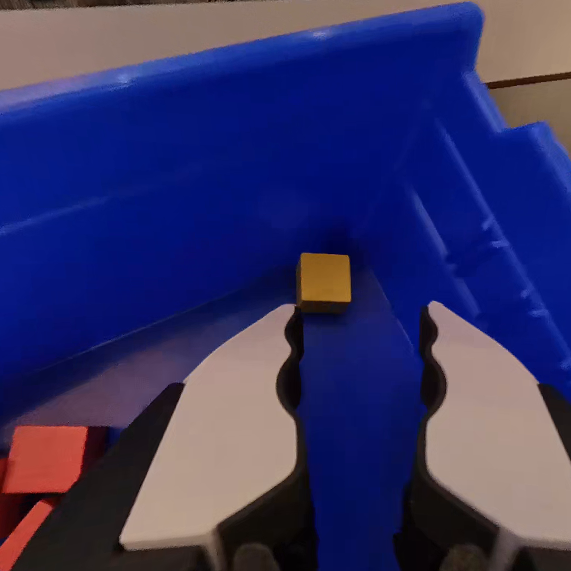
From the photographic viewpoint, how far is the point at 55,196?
10.1cm

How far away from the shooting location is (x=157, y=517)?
64 millimetres

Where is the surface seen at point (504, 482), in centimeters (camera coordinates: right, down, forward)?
(3.7, 3.4, 6.0)

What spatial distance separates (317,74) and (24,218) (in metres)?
0.072

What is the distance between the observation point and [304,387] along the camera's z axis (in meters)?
0.168

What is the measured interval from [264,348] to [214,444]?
32 millimetres

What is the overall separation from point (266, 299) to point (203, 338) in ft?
0.101

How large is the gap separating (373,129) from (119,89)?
69mm

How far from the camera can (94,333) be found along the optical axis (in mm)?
160

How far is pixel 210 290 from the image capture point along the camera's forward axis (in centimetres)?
17.1

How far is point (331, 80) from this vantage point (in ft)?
0.340

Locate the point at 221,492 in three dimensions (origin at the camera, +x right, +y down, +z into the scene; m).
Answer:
(-0.011, 0.035, 0.067)

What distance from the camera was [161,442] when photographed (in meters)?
0.079

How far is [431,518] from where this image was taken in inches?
2.51

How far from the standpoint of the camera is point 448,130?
12.0 centimetres

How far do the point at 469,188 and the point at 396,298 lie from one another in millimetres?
68

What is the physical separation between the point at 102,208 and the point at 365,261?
0.113 meters

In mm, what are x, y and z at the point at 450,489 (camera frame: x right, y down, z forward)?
(28, 34, 60)
